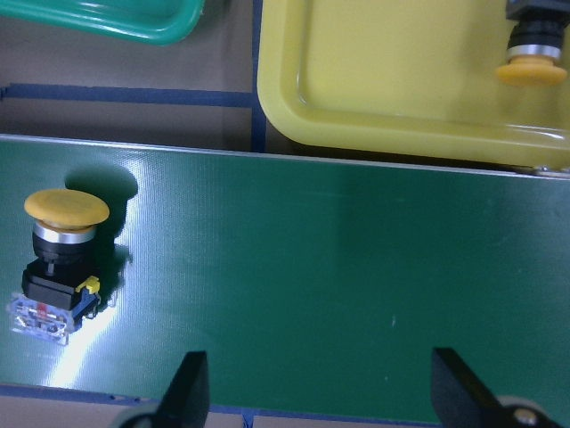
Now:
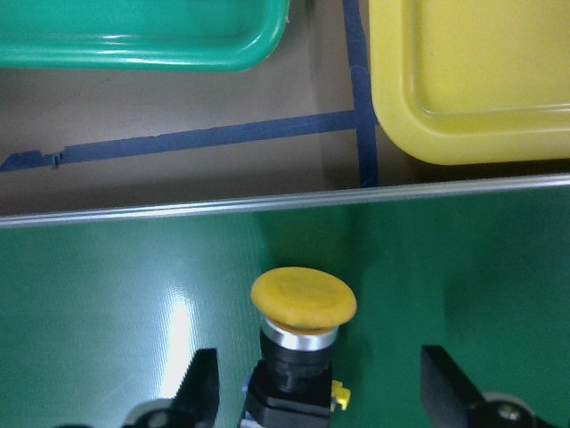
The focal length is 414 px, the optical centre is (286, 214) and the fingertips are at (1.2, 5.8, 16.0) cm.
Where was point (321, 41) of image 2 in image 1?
[232, 34]
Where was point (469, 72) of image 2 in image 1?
[341, 78]
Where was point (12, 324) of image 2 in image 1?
out of view
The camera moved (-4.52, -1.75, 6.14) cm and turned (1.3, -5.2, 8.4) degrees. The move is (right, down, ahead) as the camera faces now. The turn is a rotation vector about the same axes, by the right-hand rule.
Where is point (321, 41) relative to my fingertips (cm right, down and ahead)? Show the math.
Same point in image 1: (232, 34)
Lens distortion: small
With the camera's turn undone = (232, 34) rotated by (-1.3, 5.2, -8.4) degrees = (246, 54)
Disparity in x = 246 - 321 = -75 px
Pixels from centre = 246 - 286 = -40 px
Depth = (focal length * move right - pixels from centre * move ahead) / disparity = (414 * (-4.52) - (-40) * 6.14) / (-75) = (-1871.28 - (-245.6)) / (-75) = -1625.68 / (-75) = 21.7 cm
Right of the camera = (x - centre x) * depth / focal length = (321 - 286) * 21.7 / 414 = 1.8 cm
Down from the camera = (y - centre y) * depth / focal length = (41 - 214) * 21.7 / 414 = -9.1 cm
Offset = (right, down, depth) - fingertips = (1.8, -9.1, 21.7) - (1.2, 5.8, 16.0) = (0.6, -14.9, 5.7) cm
Would closing now pinch that exact spot? no
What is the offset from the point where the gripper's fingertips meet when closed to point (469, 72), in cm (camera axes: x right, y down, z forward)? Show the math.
Same point in image 1: (341, 78)
Lens distortion: small
With the camera's turn undone = (341, 78) rotated by (-1.3, 5.2, -8.4) degrees = (359, 77)
Disparity in x = 359 - 469 = -110 px
Pixels from centre = 359 - 286 = 73 px
Depth = (focal length * move right - pixels from centre * move ahead) / disparity = (414 * (-4.52) - 73 * 6.14) / (-110) = (-1871.28 - 448.22) / (-110) = -2319.5 / (-110) = 21.1 cm
Right of the camera = (x - centre x) * depth / focal length = (469 - 286) * 21.1 / 414 = 9.3 cm
Down from the camera = (y - centre y) * depth / focal length = (72 - 214) * 21.1 / 414 = -7.2 cm
Offset = (right, down, depth) - fingertips = (9.3, -7.2, 21.1) - (1.2, 5.8, 16.0) = (8.1, -13.0, 5.1) cm
Would closing now pinch that exact spot? no
